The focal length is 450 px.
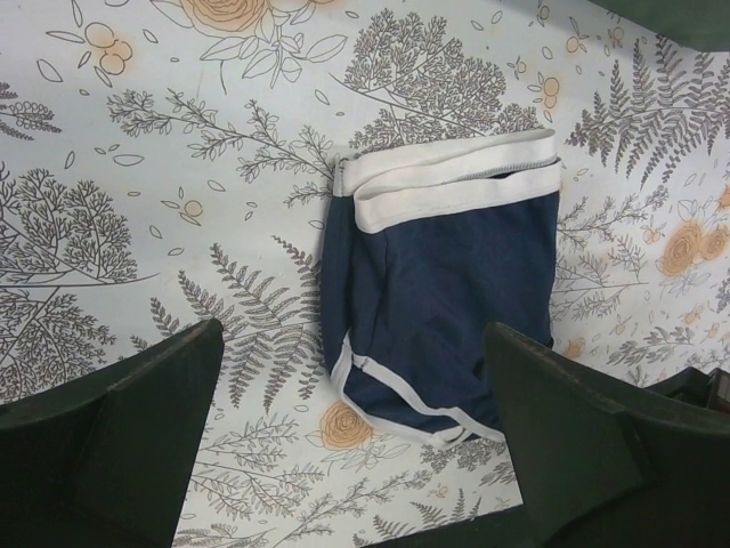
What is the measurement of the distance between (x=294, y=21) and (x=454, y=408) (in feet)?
0.764

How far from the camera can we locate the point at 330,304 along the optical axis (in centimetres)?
23.1

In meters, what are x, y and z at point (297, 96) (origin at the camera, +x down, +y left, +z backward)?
(-0.081, 0.026, -0.198)

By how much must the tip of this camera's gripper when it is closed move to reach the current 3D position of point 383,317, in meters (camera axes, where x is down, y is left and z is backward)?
(0.003, -0.016, -0.089)

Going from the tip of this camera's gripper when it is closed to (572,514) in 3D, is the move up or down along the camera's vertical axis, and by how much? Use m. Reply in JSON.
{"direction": "down", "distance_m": 0.030}

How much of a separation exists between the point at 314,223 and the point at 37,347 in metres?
0.135

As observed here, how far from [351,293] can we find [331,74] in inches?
4.15

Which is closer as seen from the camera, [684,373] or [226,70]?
[226,70]

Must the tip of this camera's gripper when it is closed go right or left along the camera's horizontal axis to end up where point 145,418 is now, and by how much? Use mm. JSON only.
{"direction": "left", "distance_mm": 44}

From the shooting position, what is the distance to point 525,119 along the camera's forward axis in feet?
0.815

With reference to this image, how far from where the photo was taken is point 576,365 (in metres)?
0.103

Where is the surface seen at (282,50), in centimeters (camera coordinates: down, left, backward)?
(-9.7, 3.1, -19.0)

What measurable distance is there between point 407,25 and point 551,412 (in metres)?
0.182

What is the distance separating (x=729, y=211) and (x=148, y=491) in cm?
43.9

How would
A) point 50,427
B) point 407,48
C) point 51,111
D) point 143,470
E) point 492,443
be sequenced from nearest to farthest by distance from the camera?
point 50,427, point 143,470, point 51,111, point 407,48, point 492,443

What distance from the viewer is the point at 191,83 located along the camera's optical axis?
181 millimetres

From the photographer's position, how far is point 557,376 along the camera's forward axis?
0.319 ft

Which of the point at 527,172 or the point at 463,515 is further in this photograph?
the point at 463,515

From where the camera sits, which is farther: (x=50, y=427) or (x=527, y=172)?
(x=527, y=172)

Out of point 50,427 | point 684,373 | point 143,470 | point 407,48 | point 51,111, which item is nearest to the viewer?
point 50,427

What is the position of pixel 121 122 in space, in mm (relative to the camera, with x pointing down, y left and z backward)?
(-62, 93, -176)

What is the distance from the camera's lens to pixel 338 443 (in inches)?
11.01

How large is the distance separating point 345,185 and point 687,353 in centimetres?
37.8

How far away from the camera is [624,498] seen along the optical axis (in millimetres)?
72

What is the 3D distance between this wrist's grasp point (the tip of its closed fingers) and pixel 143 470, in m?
0.074

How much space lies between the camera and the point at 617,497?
74mm

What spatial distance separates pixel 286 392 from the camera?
25.1 cm
